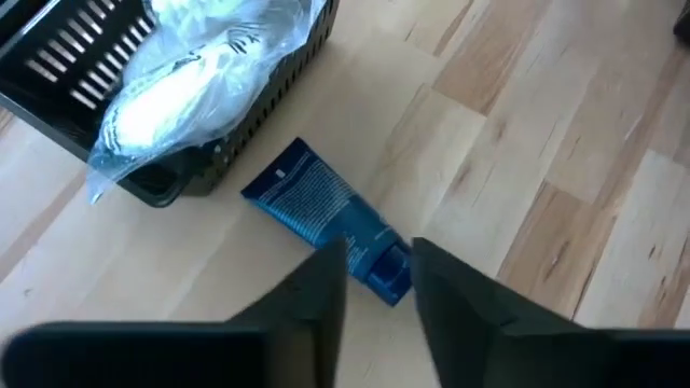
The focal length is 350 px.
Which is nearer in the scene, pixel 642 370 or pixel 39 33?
pixel 642 370

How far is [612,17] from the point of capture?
0.23 m

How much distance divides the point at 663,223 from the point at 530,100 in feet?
0.33

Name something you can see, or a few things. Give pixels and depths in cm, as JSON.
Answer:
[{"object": "basket", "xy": [69, 65], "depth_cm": 17.6}, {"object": "white packet", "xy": [205, 65], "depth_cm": 13.7}, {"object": "blue tube", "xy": [322, 213], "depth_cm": 17.8}]

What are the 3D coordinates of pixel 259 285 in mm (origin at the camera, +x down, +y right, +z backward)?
(47, -47, -187)

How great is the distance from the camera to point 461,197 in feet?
0.65

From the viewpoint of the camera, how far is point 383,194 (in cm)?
19.9

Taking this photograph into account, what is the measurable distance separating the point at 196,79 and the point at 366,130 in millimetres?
103

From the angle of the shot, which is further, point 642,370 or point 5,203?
point 5,203

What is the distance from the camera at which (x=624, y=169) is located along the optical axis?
0.658 ft

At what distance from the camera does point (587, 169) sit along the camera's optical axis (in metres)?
0.20

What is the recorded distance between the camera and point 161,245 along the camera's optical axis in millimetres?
193

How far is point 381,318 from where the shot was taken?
18.2 cm

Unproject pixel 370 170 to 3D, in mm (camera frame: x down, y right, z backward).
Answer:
(-15, 13, -203)

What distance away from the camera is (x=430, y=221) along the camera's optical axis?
19.5cm

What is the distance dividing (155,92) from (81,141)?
54 mm

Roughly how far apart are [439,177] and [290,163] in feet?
0.28
